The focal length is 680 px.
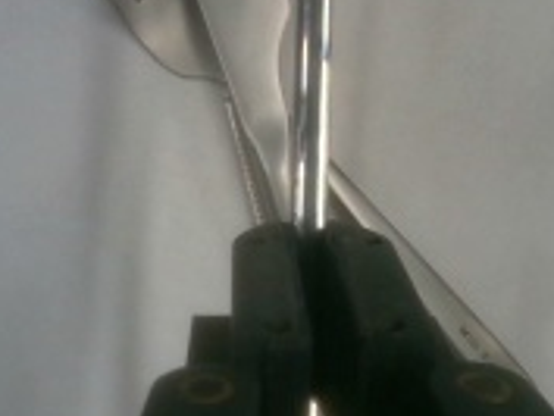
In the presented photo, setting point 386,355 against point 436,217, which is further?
point 436,217

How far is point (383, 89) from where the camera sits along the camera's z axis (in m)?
0.184

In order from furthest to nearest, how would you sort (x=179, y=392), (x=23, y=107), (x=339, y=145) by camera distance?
(x=339, y=145) > (x=23, y=107) > (x=179, y=392)

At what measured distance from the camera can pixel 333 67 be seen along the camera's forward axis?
0.179 m

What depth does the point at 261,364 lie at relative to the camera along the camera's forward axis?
0.230ft

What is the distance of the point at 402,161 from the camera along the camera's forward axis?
0.186m

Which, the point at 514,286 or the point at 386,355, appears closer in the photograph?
the point at 386,355

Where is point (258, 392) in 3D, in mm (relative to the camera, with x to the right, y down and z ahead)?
(-2, 18, 66)

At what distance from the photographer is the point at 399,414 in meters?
0.072

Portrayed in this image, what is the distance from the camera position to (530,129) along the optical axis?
19.8 cm

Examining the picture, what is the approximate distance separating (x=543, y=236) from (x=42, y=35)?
0.482ft

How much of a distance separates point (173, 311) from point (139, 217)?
0.082 ft

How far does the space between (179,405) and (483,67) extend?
15.6 centimetres

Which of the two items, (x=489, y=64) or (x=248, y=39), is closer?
(x=248, y=39)

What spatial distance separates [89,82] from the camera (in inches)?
6.33

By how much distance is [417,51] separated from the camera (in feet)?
0.612

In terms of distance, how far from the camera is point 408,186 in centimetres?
18.7

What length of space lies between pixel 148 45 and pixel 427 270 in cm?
9.6

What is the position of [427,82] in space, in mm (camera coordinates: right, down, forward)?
(41, -34, 188)

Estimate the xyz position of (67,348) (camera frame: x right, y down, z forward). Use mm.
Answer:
(-51, 34, 162)

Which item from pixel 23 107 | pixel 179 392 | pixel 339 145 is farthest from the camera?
pixel 339 145

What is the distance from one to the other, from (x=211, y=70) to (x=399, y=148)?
5.5 centimetres
